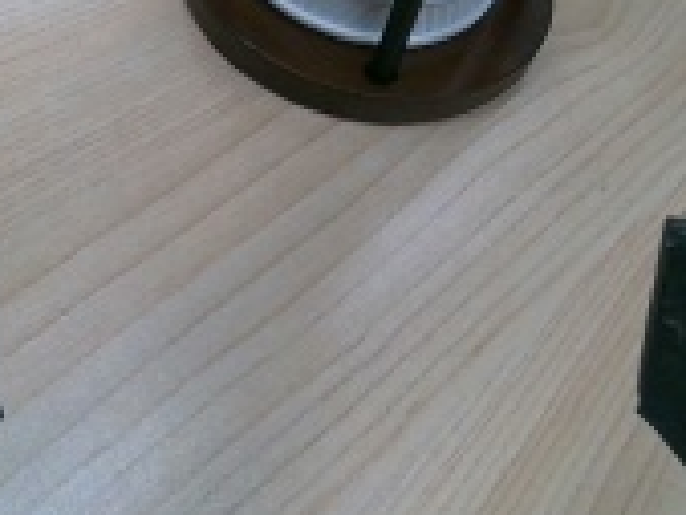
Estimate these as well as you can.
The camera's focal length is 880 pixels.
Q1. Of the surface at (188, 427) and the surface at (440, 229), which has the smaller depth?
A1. the surface at (188, 427)

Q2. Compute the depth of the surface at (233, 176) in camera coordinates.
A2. ~21.2 centimetres

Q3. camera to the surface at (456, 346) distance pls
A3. ~20.3 centimetres

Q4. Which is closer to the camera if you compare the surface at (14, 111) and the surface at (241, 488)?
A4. the surface at (241, 488)

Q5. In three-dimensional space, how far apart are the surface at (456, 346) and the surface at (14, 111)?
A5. ~11.9 centimetres

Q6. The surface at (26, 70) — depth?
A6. ~21.3 centimetres

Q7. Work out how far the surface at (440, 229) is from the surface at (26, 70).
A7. ~11.1 centimetres

